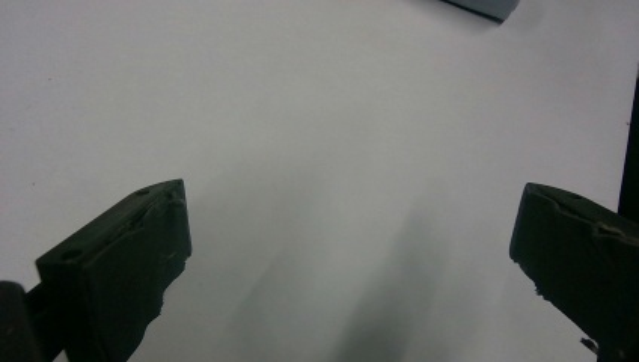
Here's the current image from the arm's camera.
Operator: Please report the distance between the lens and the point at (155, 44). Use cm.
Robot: 18.9 cm
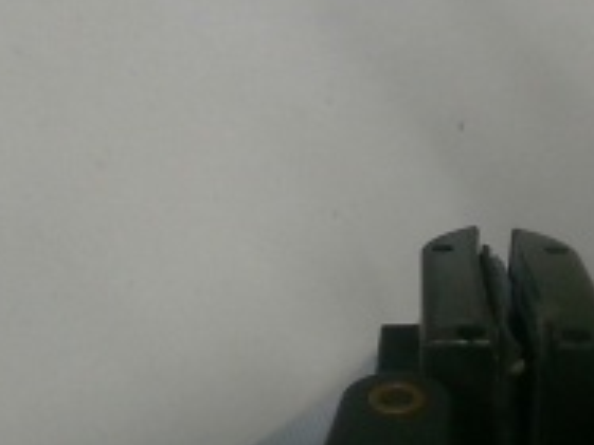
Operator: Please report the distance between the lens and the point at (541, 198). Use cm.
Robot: 14.3 cm
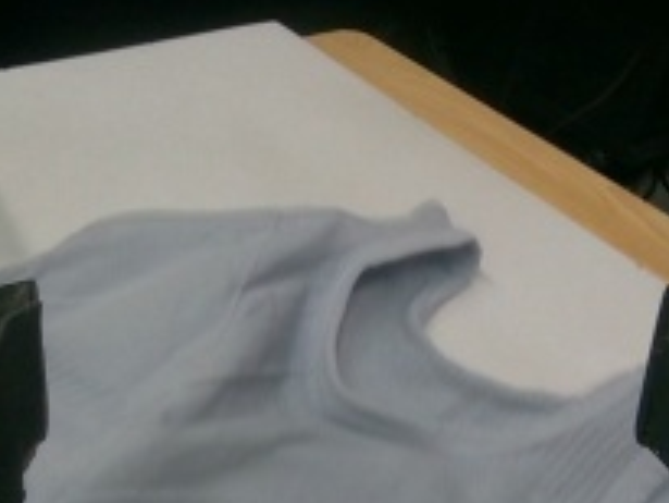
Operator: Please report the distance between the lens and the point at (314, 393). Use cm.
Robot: 29.2 cm
